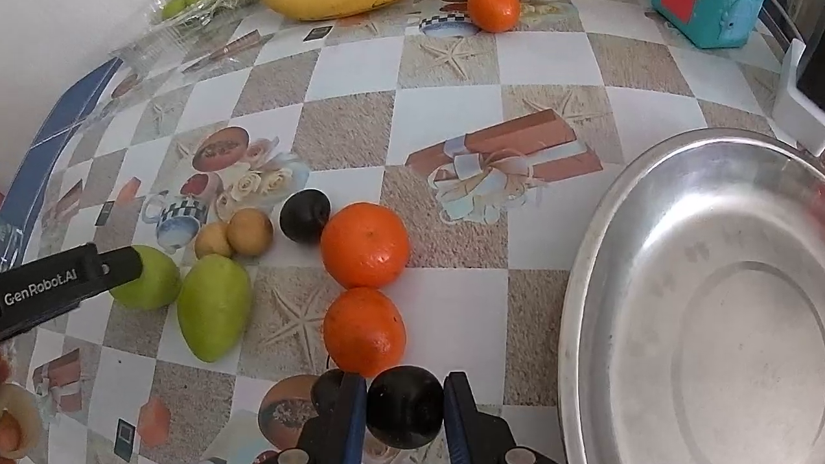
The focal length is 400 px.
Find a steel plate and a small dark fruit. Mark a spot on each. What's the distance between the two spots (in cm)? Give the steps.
Steel plate: at (738, 358), depth ≈ 13.3 cm
Small dark fruit: at (306, 212), depth ≈ 19.1 cm
Difference across the image ≈ 21.6 cm
Depth difference = 19.1 - 13.3 = 5.8 cm
Distance = sqrt(difference across the image^2 + depth difference^2) = sqrt(21.6^2 + 5.8^2) = 22.4 cm
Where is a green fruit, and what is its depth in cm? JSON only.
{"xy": [216, 288], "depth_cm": 17.5}
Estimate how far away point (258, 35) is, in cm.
31.2
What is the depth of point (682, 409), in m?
0.134
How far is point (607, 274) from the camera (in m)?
0.146
